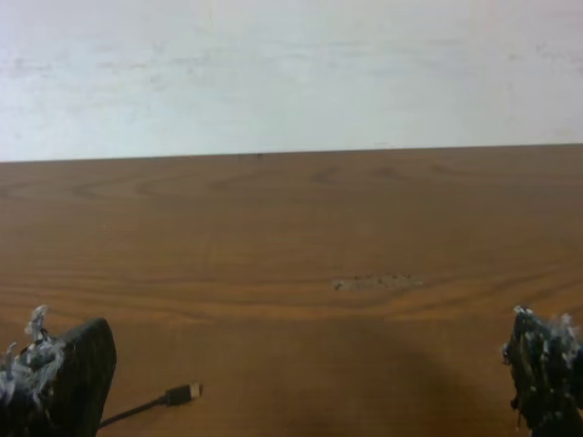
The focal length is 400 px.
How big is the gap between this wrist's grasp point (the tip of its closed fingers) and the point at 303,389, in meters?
0.190

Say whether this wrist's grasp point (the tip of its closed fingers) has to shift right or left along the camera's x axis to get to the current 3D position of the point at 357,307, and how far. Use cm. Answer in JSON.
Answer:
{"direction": "right", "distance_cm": 5.3}

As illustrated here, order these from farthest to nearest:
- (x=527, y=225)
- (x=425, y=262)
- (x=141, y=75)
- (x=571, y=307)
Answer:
(x=141, y=75), (x=527, y=225), (x=425, y=262), (x=571, y=307)

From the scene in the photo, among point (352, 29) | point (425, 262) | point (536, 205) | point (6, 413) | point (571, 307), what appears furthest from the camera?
point (352, 29)

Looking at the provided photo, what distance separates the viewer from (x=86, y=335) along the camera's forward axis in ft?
0.286

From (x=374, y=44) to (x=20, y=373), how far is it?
0.546 metres

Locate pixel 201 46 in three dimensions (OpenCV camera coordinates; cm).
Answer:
(-12.2, -23.3, 53.4)

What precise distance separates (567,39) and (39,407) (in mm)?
663

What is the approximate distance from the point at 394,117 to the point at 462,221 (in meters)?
0.215

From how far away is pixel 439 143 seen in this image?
1.928ft

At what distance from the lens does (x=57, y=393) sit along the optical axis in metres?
0.076

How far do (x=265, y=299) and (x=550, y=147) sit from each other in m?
0.497

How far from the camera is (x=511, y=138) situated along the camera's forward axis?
0.580 meters

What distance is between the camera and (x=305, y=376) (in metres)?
0.275

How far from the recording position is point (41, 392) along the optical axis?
2.81 inches

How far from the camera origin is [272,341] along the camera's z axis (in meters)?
0.303

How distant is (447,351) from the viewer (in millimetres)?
284

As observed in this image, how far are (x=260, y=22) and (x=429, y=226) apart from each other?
13.39 inches

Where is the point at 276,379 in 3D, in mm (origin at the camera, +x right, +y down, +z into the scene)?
(-10, 112, 275)

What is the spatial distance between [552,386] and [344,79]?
0.521m

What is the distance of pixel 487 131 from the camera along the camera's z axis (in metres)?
0.576

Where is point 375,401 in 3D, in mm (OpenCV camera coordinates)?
(55, 119, 255)

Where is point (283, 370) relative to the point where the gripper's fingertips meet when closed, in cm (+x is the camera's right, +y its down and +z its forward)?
(-0.8, 7.4, 18.5)

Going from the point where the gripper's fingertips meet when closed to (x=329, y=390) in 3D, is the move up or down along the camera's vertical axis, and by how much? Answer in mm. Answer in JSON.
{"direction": "down", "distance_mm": 81}

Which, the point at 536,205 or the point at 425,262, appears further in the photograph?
the point at 536,205

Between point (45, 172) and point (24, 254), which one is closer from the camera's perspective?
point (24, 254)
